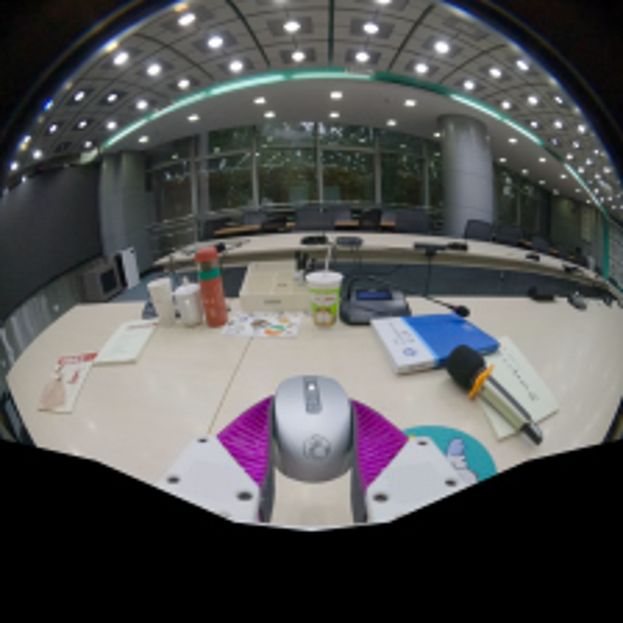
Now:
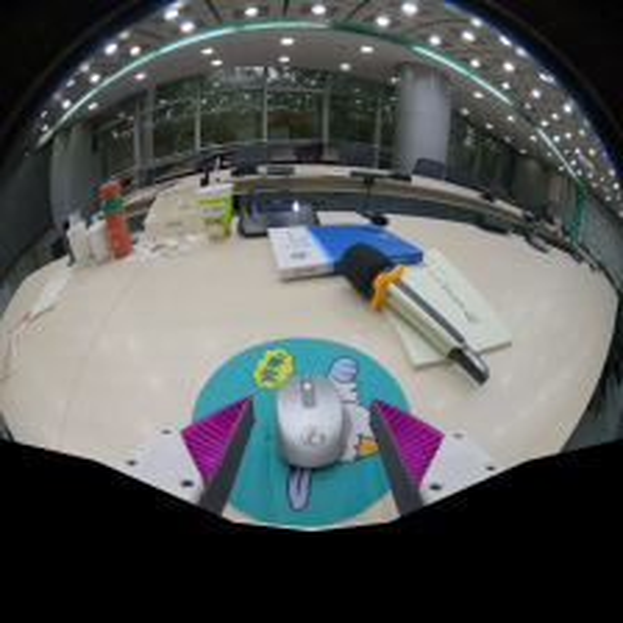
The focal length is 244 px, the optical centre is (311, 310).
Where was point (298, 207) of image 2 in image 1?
[392, 296]
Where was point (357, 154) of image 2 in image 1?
[412, 218]
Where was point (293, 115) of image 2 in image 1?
[343, 173]
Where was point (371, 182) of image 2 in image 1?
[432, 253]
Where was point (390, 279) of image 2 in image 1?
[485, 376]
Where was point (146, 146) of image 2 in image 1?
[202, 195]
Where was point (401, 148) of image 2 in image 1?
[451, 210]
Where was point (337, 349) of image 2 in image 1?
[451, 432]
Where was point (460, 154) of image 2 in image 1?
[501, 205]
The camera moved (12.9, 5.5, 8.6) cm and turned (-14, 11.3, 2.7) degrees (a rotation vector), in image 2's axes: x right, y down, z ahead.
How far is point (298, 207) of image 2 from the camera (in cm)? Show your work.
Same point in image 1: (392, 296)
Lens distortion: too large to triangulate
Estimated depth ≈ 61.1 cm
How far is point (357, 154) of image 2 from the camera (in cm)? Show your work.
Same point in image 1: (412, 218)
Lens distortion: too large to triangulate
Estimated depth ≈ 274.9 cm
